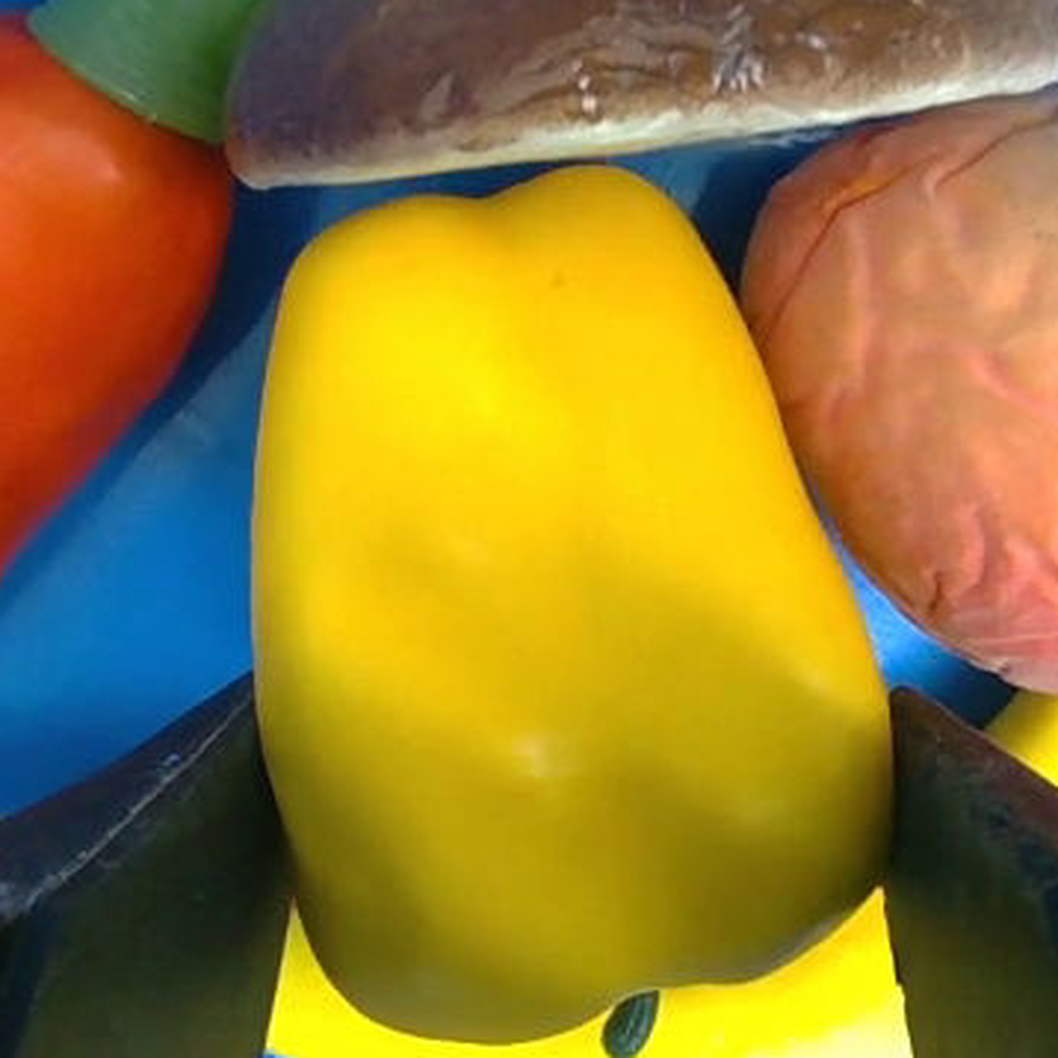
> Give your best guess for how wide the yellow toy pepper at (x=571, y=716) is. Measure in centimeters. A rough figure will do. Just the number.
5
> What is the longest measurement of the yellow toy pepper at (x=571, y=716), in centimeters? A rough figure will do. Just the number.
8
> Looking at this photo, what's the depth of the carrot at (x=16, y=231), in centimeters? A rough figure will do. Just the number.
13
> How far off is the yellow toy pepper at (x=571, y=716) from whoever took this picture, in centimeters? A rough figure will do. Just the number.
11
